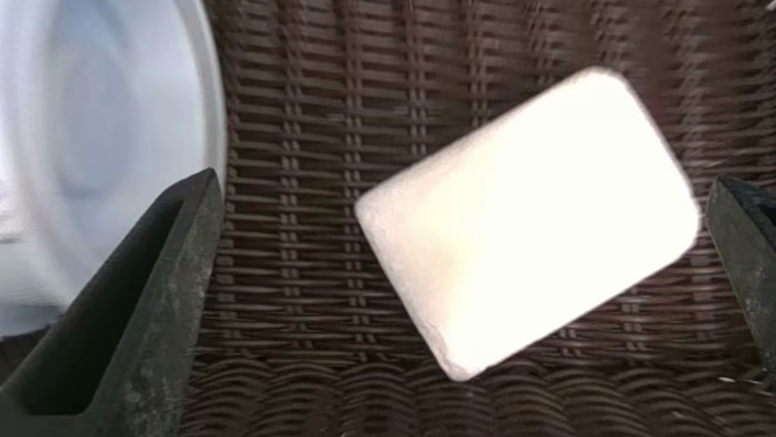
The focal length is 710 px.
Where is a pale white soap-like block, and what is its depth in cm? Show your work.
Location: (543, 213)
Opposite edges: (399, 296), (666, 144)
Apparent size = sqrt((666 - 399)^2 + (296 - 144)^2) = 307 px
True size: about 8.6 cm
Distance = focal length * true size / apparent size = 710 * 8.6 / 307 = 19.9 cm
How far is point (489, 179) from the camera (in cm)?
19.9
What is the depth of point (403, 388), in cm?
21.3
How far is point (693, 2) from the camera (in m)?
0.239
